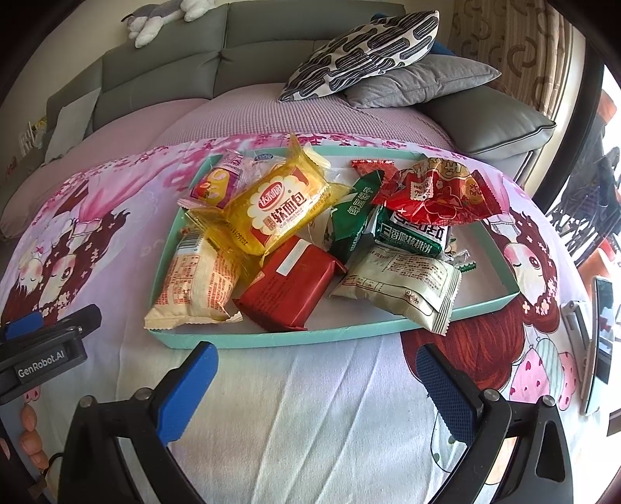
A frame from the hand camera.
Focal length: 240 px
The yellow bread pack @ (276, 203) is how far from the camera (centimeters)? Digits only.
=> 14.4
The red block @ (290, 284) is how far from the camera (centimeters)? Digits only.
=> 15.3
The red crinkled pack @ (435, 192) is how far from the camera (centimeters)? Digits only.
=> 13.7
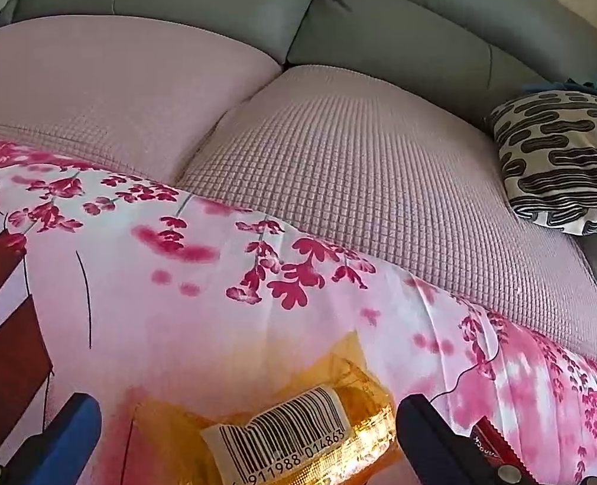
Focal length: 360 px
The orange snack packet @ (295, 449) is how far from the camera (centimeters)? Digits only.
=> 10.0
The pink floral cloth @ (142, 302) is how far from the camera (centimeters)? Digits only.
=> 16.2
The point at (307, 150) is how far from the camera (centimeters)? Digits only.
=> 33.8
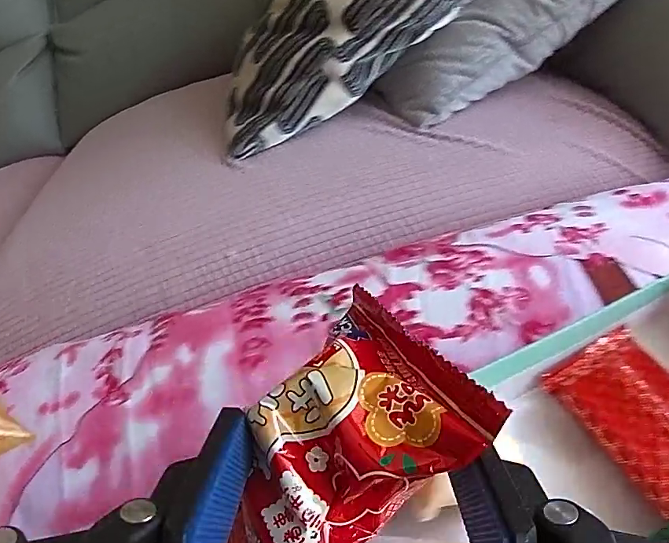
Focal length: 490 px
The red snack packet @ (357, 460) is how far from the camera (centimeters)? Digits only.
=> 10.1
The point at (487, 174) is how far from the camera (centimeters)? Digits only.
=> 36.1
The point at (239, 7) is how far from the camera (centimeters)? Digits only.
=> 71.1
